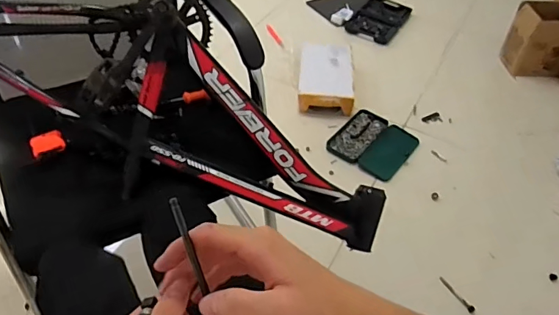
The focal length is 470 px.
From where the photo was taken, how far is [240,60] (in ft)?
2.85

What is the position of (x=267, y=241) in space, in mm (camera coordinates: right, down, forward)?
(-8, 59, 327)

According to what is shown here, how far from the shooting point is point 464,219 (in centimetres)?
137.8

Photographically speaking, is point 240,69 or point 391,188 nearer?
point 240,69

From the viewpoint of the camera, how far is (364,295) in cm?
34.9

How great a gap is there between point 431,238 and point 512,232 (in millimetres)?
256

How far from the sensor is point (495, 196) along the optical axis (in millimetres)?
1458

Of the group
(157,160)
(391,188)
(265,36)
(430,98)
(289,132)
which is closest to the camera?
(157,160)

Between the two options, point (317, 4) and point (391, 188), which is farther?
point (317, 4)

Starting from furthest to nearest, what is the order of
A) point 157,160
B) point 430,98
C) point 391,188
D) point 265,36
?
point 265,36, point 430,98, point 391,188, point 157,160

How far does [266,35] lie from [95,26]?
1213 mm

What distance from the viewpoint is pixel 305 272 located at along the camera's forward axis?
33.2 centimetres

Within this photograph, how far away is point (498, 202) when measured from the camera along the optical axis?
1.43 m

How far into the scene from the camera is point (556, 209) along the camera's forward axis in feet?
4.74

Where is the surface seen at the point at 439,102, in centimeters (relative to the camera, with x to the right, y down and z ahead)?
(58.2, -20.1, 170.9)

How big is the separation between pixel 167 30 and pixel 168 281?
22.63 inches

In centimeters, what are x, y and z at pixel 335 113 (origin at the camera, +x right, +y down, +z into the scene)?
(19.6, -15.2, 163.0)

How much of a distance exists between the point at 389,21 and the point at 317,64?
55.3cm

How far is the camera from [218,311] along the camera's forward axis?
311mm

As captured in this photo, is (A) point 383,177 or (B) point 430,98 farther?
(B) point 430,98

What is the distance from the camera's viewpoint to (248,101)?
846 millimetres

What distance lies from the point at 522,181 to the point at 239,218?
0.92m

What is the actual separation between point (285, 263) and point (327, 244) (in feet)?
3.10
